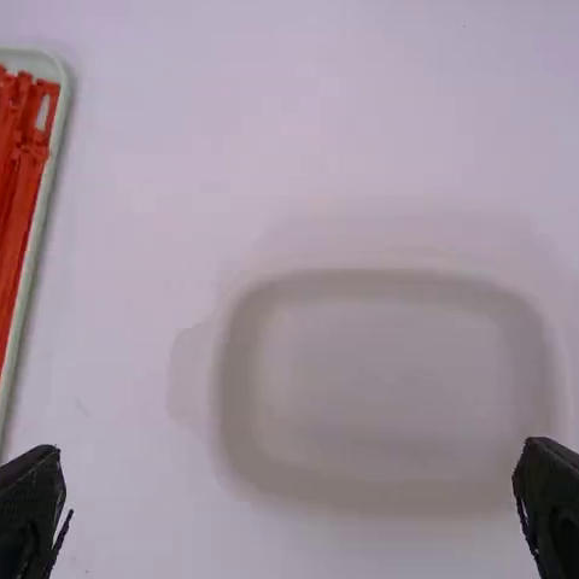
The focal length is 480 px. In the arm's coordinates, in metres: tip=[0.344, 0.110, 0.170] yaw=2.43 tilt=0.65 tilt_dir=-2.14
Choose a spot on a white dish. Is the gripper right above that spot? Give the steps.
White dish: pixel (385, 386)
Going straight down, the gripper lands at: (329, 411)
Error right in the image ≈ 0.035 m
Error up in the image ≈ 0.014 m
Image right, in the arm's axes = (cos(yaw), sin(yaw)) = (cos(2.43), sin(2.43)) = (-0.757, 0.653)
Image up, in the arm's axes = (-sin(yaw), cos(yaw)) = (-0.653, -0.757)
Move = error right * image right + error up * image up = 0.035 * (-0.757, 0.653) + 0.014 * (-0.653, -0.757) = (-0.036, 0.012) m
Goal = tip + move = (0.344, 0.110) + (-0.036, 0.012) = (0.308, 0.122) m
Length of the move = sqrt((-0.036)^2 + 0.012^2) = 0.038 m
Lined up (within 0.02 m)? 0.038 >= 0.02, so no
